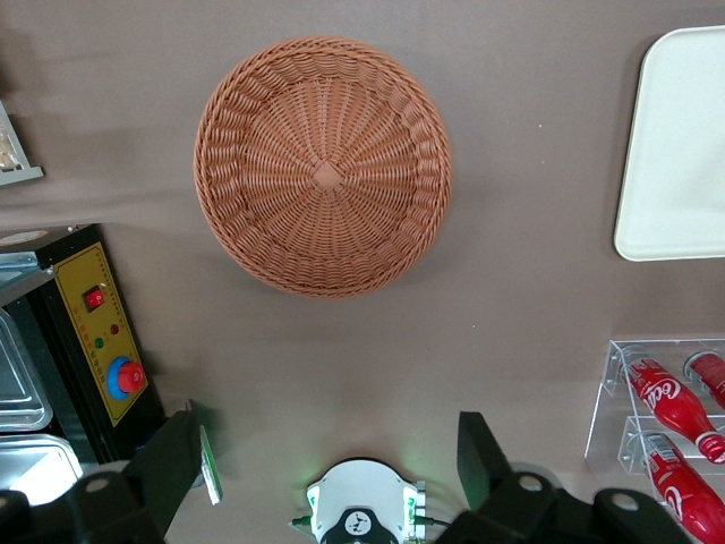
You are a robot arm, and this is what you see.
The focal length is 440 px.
> how much to nudge the hand left or right for the basket @ (323, 164)
(in centimeters) A rough figure will do.
4 left
> Determine if the end effector, advanced 80 centimeters along its pointing direction, would still be short of the basket @ (323, 164).
no
